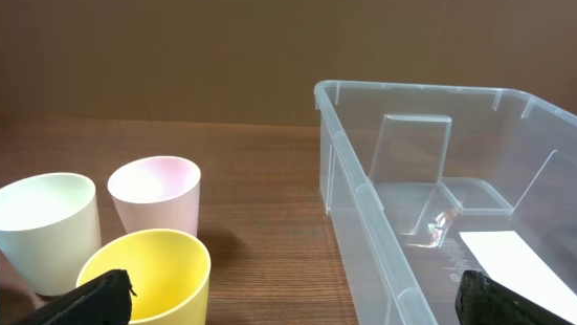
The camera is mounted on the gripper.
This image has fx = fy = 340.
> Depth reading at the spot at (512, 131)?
43.0 cm
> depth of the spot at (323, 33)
54.9 cm
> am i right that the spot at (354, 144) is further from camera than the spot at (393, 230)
yes
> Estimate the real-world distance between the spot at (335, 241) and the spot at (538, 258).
21.7 cm
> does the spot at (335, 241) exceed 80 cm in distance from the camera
no
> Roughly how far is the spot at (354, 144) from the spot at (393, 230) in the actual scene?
12.0 cm
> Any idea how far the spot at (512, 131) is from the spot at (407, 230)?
19.9 cm
